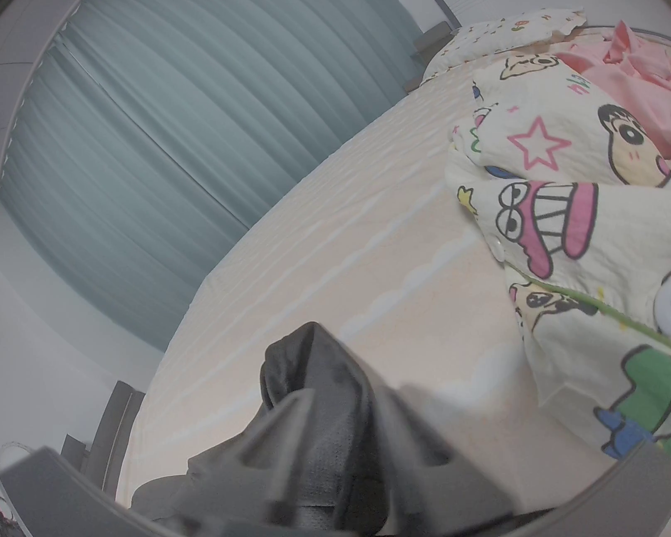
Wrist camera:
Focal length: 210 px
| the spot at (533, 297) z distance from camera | 6.3cm. |
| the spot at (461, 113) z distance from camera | 28.2cm. |
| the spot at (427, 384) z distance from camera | 9.2cm. |
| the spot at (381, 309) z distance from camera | 14.5cm. |
